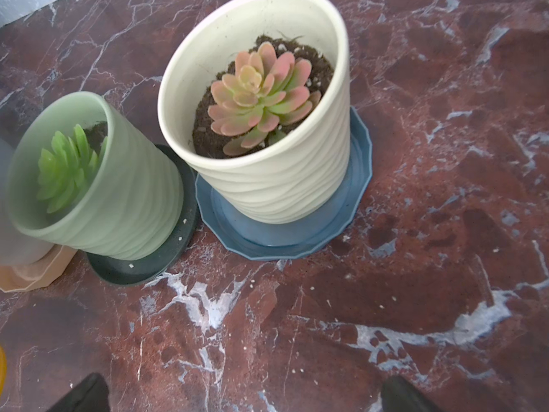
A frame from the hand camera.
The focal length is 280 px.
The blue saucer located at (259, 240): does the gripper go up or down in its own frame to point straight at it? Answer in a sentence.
To aim directly at the blue saucer located at (259, 240), the end effector must shift, in its own frame, down.
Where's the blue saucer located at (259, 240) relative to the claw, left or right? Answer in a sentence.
The blue saucer is positioned to the gripper's right.
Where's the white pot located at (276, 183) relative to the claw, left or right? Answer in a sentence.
The white pot located at (276, 183) is positioned to the gripper's right.
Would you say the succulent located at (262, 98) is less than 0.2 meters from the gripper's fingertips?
Yes.
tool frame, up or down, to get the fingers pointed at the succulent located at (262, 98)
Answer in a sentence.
For pointing at the succulent located at (262, 98), the required vertical shift in the gripper frame is up.
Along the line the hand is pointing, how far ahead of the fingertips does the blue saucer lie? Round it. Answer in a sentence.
The axial distance from the jaws to the blue saucer is 0.13 meters.
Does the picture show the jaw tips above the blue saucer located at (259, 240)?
No.
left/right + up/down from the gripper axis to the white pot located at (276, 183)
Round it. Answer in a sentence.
To center the white pot located at (276, 183) on the tool axis, the gripper moves 0.02 meters to the right and 0.04 meters up.
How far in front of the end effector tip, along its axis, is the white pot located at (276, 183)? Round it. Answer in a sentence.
The fingertips would draw even with the white pot located at (276, 183) after a forward move of 0.08 meters.
